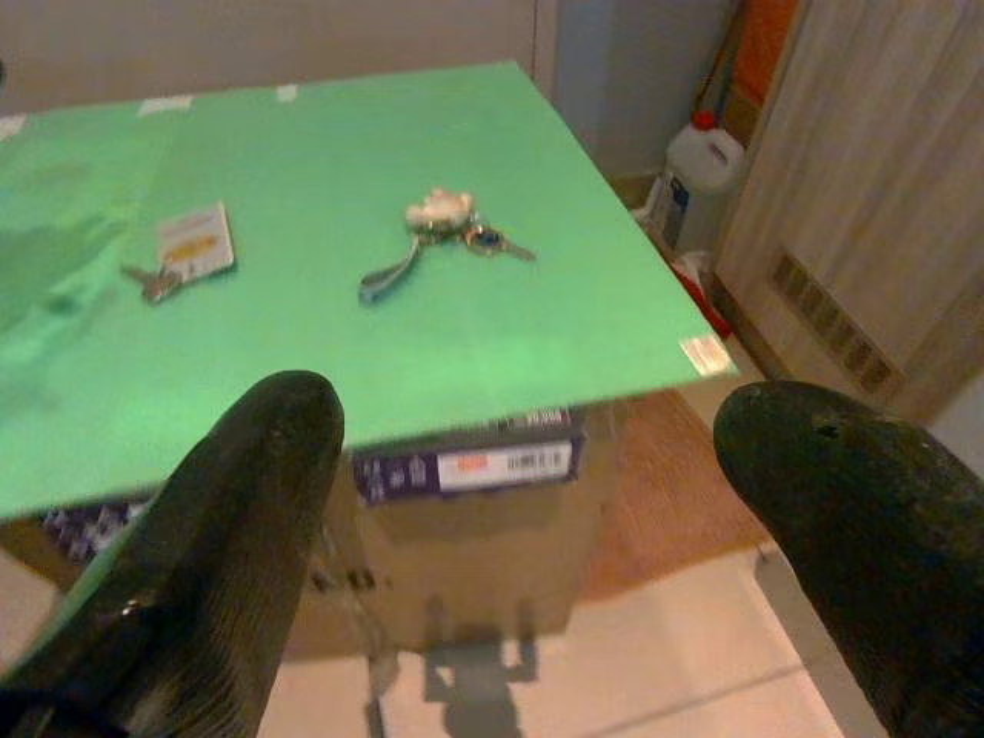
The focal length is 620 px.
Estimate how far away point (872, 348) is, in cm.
76.7
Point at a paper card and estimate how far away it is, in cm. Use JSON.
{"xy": [196, 242], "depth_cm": 43.6}
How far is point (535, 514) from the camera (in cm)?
51.5
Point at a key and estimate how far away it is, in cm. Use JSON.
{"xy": [486, 242], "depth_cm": 43.7}
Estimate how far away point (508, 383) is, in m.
0.357
